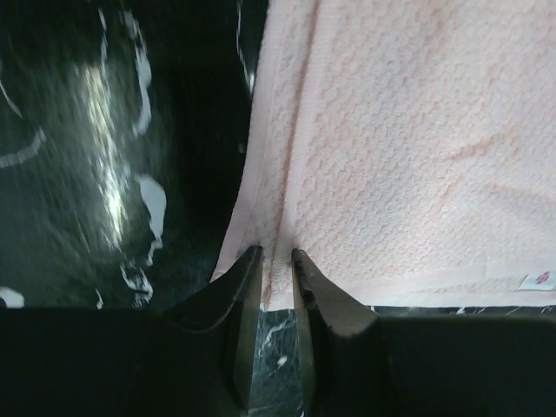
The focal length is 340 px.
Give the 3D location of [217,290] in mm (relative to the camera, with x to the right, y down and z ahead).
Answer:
(-17, 22, 93)

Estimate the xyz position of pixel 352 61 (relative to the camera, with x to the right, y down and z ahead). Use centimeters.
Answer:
(2.5, -5.2, 11.6)

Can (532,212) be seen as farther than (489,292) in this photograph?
No

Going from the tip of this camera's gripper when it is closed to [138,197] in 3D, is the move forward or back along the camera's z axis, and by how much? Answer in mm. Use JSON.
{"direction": "back", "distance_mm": 24}

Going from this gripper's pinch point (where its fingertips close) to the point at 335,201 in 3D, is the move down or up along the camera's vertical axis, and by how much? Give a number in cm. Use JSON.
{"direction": "up", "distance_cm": 2.4}

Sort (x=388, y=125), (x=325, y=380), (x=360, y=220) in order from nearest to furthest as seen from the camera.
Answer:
(x=325, y=380) < (x=388, y=125) < (x=360, y=220)

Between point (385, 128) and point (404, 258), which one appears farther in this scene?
point (404, 258)

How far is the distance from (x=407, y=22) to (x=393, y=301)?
0.134 meters

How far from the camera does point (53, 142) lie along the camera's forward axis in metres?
0.109

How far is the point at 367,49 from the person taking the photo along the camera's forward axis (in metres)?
0.115

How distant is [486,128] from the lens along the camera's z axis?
0.140 meters

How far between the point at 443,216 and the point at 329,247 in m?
0.057

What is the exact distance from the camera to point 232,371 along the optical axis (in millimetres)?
87

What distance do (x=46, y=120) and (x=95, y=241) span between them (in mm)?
48

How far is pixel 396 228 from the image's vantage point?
0.158 m

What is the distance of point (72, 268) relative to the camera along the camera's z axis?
134 millimetres

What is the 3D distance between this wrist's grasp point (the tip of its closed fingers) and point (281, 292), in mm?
24

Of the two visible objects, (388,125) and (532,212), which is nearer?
(388,125)

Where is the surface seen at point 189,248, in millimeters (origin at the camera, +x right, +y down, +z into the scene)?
(-38, 16, 142)

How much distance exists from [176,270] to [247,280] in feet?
0.158

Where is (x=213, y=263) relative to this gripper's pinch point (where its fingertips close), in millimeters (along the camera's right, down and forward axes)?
(-27, 4, 0)

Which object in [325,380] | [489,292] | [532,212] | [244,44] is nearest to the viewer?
[325,380]

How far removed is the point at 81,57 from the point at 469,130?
5.66 inches

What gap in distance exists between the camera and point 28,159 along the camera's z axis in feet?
0.361

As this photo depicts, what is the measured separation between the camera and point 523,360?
32mm

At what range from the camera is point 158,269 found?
144mm

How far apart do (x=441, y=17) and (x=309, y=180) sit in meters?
0.073
